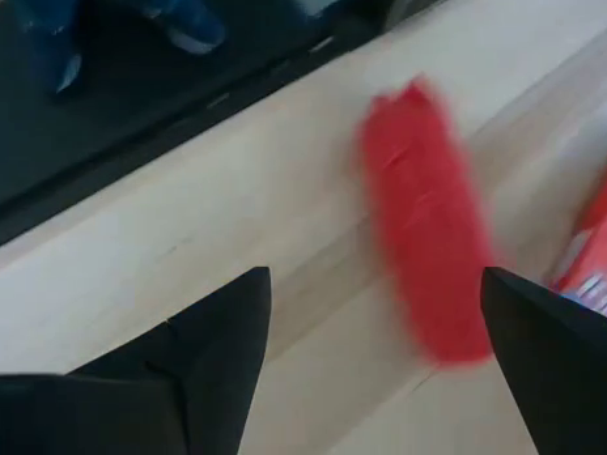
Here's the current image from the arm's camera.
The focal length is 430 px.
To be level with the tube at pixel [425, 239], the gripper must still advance 2 inches.
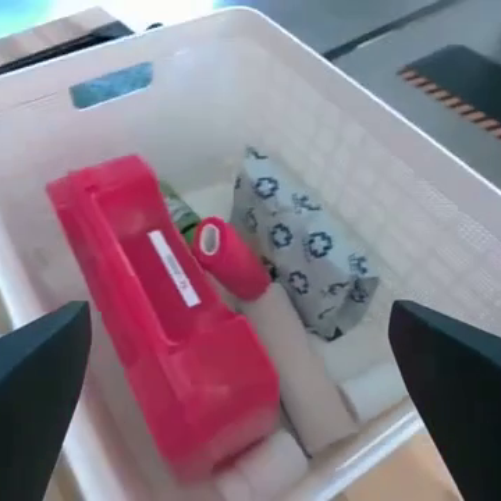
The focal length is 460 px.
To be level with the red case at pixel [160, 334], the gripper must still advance 6 inches.
